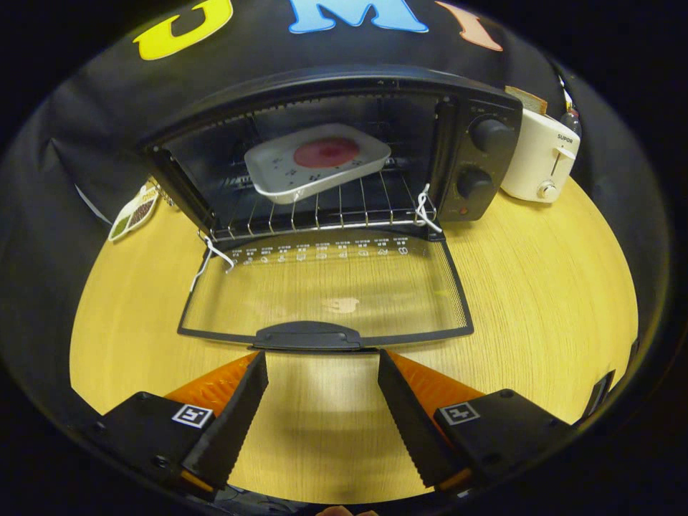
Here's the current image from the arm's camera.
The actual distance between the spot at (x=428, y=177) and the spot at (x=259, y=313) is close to 22 centimetres.
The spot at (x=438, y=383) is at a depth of 10 centimetres.
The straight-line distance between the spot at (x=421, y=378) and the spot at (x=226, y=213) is 26 centimetres.
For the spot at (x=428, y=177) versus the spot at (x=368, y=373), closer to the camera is the spot at (x=368, y=373).
